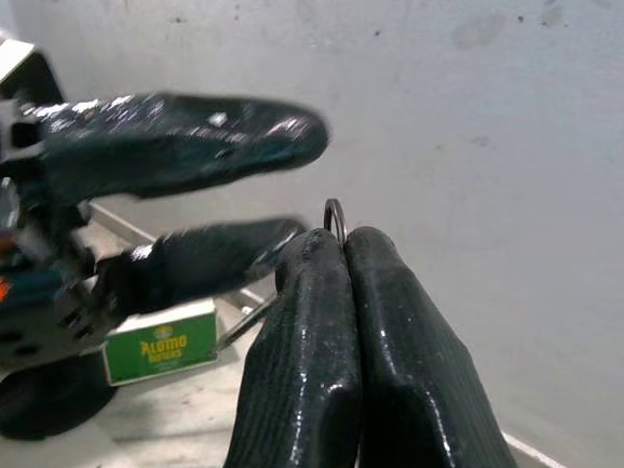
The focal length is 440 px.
[request] Tell me the distance from the viewpoint to the spot at pixel (593, 171).
[reply] around 63.8 centimetres
[request] Which is farther from the spot the photo was taken from, the spot at pixel (31, 185) or the spot at pixel (204, 455)?
[reply] the spot at pixel (204, 455)
[request] Which is closer to where the photo was taken from, the spot at pixel (215, 119) or the spot at pixel (309, 310)?
[reply] the spot at pixel (309, 310)
[request] At what distance from the camera does the spot at pixel (216, 402) appear?
[reply] around 103.3 centimetres
[request] I'm wondering how far the spot at pixel (31, 185) is from the spot at pixel (216, 402).
[reply] around 102.9 centimetres
